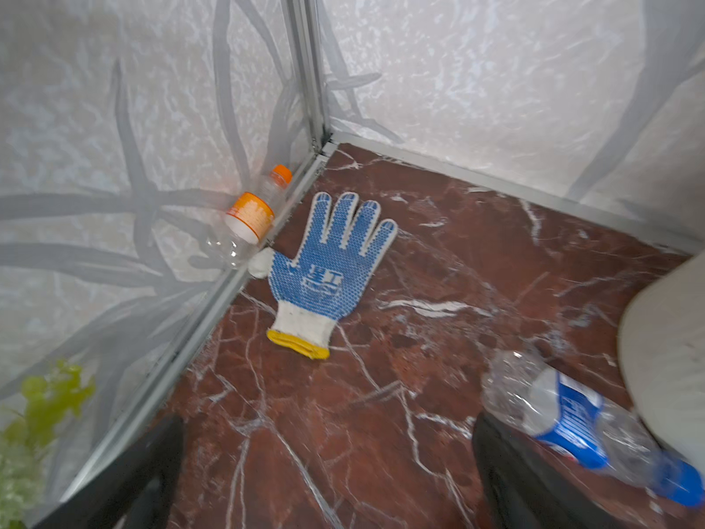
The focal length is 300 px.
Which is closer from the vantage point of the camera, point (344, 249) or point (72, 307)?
point (72, 307)

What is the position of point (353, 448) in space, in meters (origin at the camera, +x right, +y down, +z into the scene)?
(-0.001, 0.168, 0.293)

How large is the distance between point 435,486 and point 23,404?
34.5 centimetres

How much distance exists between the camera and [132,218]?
0.287 meters

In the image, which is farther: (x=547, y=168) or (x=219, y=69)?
(x=547, y=168)

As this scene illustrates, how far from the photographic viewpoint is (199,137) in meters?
0.325

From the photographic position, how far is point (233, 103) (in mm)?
352

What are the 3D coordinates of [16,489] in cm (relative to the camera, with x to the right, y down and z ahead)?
(-20.4, 12.7, 16.2)

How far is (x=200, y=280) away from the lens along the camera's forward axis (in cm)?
40.8

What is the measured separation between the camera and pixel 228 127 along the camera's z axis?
35.8 centimetres

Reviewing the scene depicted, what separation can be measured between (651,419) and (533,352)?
0.314 feet

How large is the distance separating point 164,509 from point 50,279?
271mm

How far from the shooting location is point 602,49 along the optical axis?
0.302 metres

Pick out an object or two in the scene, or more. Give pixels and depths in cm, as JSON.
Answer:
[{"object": "orange bottle", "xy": [248, 217], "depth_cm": 38.2}, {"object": "blue bottle", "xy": [569, 423], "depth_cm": 25.4}]

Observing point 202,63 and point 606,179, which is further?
point 606,179

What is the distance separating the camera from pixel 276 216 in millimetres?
423

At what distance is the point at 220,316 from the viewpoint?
0.359 m

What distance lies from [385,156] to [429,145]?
68 millimetres
